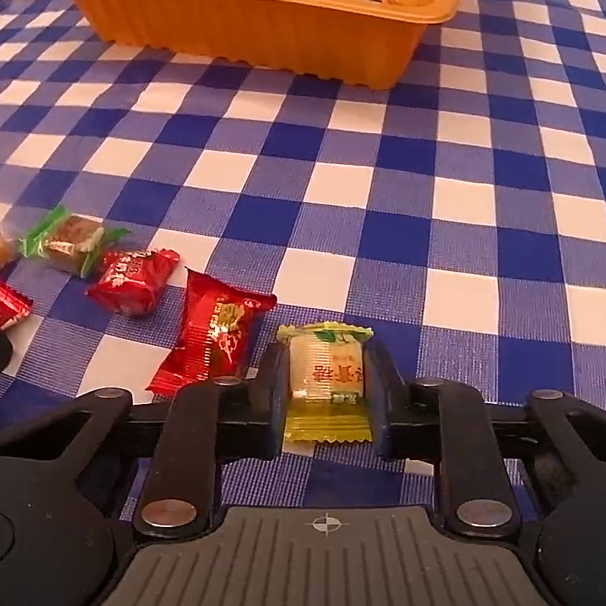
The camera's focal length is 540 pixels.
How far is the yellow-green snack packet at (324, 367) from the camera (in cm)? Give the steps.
Real size ≈ 3.2 cm
Opposite edges: (324, 322), (324, 441)
Size in pixels = 441 − 322 = 119 px
Depth = focal length × real size ÷ size in pixels = 540 × 3.2 ÷ 119 = 14.5 cm
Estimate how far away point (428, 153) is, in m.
0.254
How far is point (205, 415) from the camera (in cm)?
8.1
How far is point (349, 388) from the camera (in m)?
0.128
